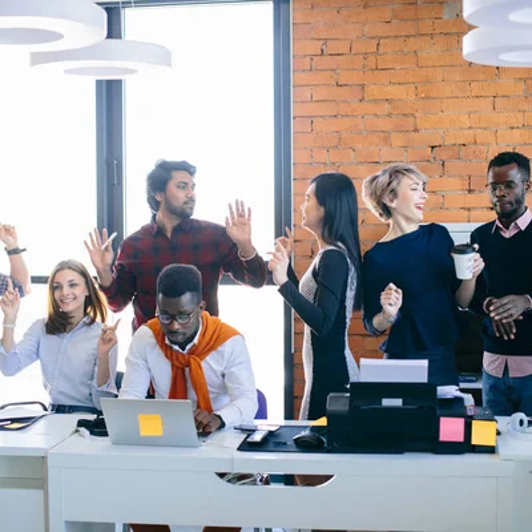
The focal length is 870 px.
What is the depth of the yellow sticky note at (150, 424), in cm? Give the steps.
Edge pixels: (138, 425), (163, 425)
Physical span: about 8.2 cm
Apparent span = 163 - 138 = 25 px
Distance from the camera = focal length * physical span / apparent span = 870 * 8.2 / 25 = 285.4 cm
